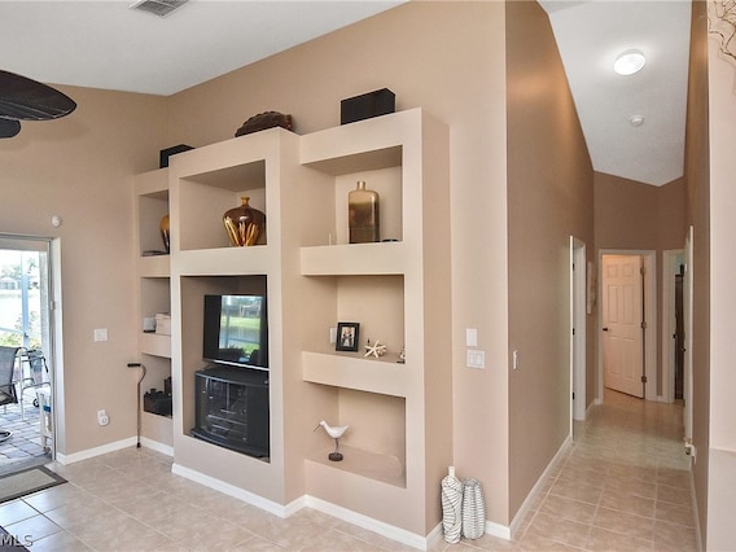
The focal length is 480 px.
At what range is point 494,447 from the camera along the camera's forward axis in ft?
9.78

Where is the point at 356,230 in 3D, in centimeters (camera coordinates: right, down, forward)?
(-8, -32, 330)

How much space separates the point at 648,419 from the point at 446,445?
3.73 m

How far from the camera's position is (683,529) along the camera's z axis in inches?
121

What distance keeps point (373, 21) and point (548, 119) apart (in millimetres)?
1563

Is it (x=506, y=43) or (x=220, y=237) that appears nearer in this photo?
(x=506, y=43)

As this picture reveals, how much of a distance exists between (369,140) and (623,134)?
3.69 m

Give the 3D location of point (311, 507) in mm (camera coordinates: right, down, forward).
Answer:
(-393, 1604, 3285)

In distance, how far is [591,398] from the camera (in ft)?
19.4

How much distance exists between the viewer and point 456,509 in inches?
113

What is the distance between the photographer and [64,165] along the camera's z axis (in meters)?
3.99

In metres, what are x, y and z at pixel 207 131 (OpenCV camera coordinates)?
(-1.51, -1.37, 4.45)

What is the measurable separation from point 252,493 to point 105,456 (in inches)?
67.7

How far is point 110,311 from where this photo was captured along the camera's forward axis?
431 cm

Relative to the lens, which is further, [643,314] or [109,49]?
[643,314]

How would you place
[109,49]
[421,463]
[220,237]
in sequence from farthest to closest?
[220,237], [109,49], [421,463]

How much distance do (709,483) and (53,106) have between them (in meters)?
3.41

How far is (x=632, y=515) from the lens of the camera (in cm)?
325

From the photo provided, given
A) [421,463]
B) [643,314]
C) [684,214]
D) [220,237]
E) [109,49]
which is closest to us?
[421,463]

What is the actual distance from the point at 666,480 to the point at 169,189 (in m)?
4.76

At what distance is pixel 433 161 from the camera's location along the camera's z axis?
2926 mm

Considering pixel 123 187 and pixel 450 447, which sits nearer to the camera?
pixel 450 447

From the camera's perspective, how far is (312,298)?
340 centimetres
